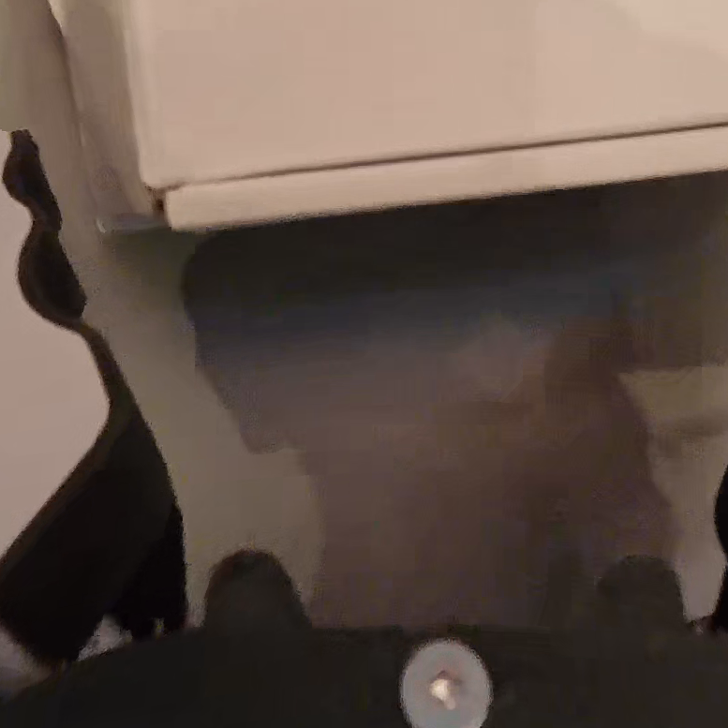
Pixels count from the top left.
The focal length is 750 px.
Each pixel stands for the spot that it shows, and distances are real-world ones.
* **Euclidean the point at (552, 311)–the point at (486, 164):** 2.5 inches
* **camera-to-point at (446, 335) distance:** 5.8 inches
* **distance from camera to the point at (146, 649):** 2.3 inches
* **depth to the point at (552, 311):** 5.7 inches
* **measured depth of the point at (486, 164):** 3.4 inches
